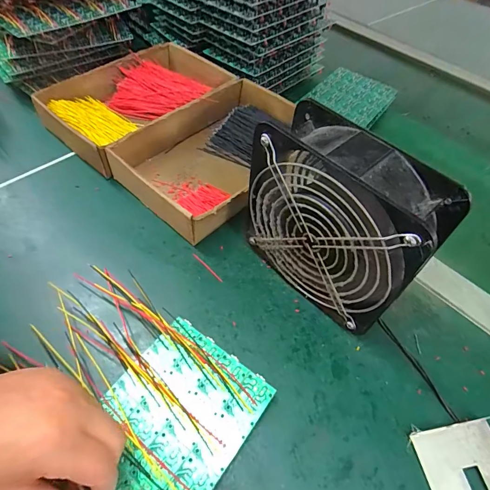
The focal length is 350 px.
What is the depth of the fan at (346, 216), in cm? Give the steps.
Edges: (255, 127), (425, 264)
Real size ≈ 18.5 cm
Size in pixels = √((425 - 255)² + (264 - 127)²) = 218 px
Distance from the camera = focal length × real size / size in pixels = 350 × 18.5 / 218 = 29.7 cm
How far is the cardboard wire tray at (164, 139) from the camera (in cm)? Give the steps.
Edges: (71, 77), (243, 209)
Real size ≈ 28.2 cm
Size in pixels = √((243 - 71)² + (209 - 77)²) = 217 px
Distance from the camera = focal length × real size / size in pixels = 350 × 28.2 / 217 = 45.5 cm
